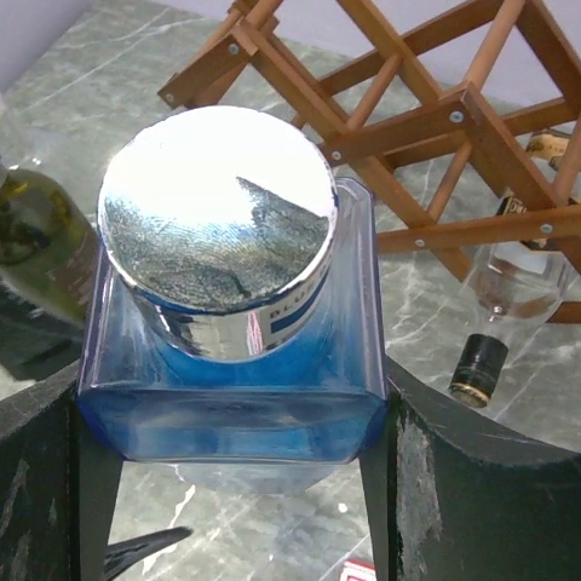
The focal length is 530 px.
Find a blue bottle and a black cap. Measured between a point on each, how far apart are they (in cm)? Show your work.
Blue bottle: at (233, 378), depth ≈ 9.4 cm
Black cap: at (482, 357), depth ≈ 36.9 cm
Offset in the image plane ≈ 16.2 cm
Depth offset = 36.9 - 9.4 = 27.5 cm
Distance = sqrt(offset in the image plane^2 + depth offset^2) = sqrt(16.2^2 + 27.5^2) = 31.9 cm
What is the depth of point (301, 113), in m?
0.385
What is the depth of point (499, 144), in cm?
31.9
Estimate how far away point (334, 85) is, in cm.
50.5
